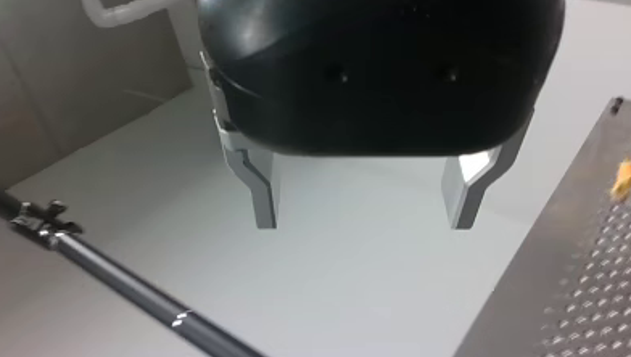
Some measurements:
is the dark rod seen at 142,293 behind the spot at 219,156 depth-wise
True or false? Answer: False.
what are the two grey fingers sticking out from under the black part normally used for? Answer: they're normally used for gripping and holding things.
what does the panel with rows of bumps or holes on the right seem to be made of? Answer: grey metal, by the look of it
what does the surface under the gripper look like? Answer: it's a plain, smooth, whitish surface.
What's farther from the viewpoint: the spot at 132,28 or the spot at 78,324? Answer: spot at 132,28
What depth would a depth sensor at the camera report for the spot at 406,213? I need it in m. Just the number. Answer: 1.60
